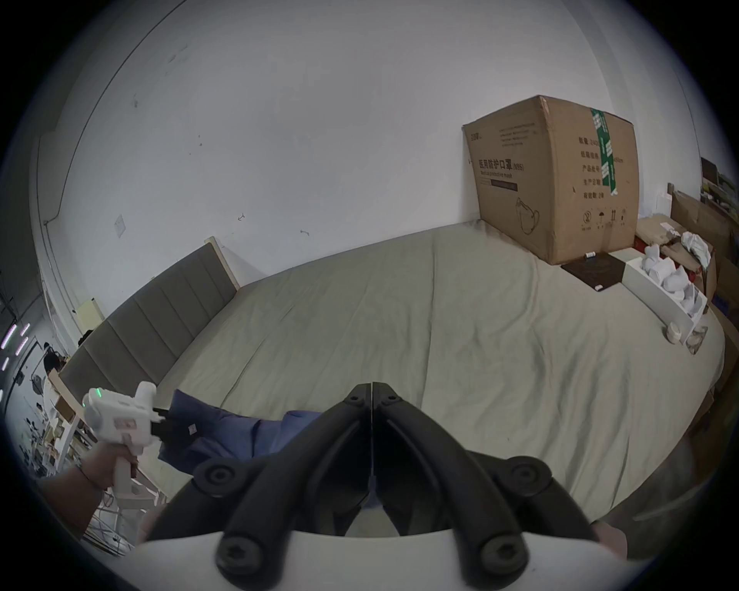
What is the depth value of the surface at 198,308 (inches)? Roughly 35.8 inches.
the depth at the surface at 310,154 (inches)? Roughly 35.5 inches.
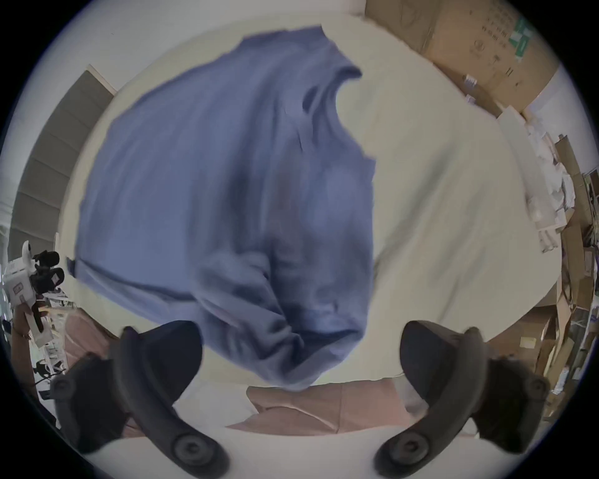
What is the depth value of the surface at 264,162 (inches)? Roughly 6.6 inches.
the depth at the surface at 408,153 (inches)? Roughly 6.1 inches.
